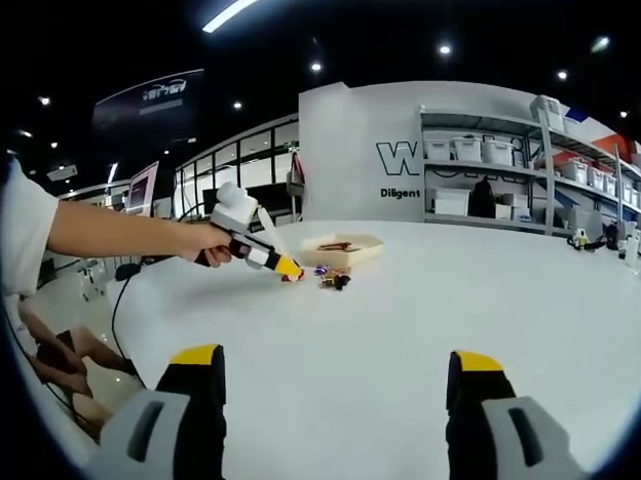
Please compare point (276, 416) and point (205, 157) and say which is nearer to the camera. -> Point (276, 416)
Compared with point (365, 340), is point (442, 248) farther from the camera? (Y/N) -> Y
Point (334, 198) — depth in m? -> Around 2.82m
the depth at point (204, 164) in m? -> Around 4.45m
